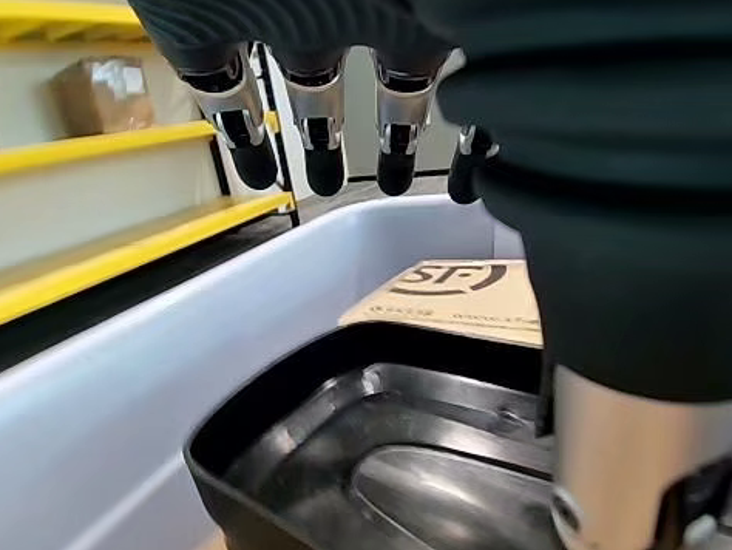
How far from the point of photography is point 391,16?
0.074 metres

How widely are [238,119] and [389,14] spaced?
0.284 ft

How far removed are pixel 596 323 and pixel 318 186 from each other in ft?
0.500

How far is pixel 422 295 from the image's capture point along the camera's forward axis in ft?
1.104

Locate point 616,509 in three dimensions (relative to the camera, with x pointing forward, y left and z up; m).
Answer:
(0.071, -0.038, -0.035)

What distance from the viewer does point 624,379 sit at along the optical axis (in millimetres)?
63

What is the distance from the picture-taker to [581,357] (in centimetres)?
6.6

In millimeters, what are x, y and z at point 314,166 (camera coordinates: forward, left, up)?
(193, 21, 42)

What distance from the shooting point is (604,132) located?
0.169ft

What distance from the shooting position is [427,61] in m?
0.133

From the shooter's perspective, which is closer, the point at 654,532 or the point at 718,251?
the point at 718,251

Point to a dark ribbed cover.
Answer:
[584,91]

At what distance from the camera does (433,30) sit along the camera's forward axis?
0.062 meters

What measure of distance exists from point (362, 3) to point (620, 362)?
6.0 cm

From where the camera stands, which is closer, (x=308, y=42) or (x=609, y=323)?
(x=609, y=323)

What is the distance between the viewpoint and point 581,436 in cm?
7.0
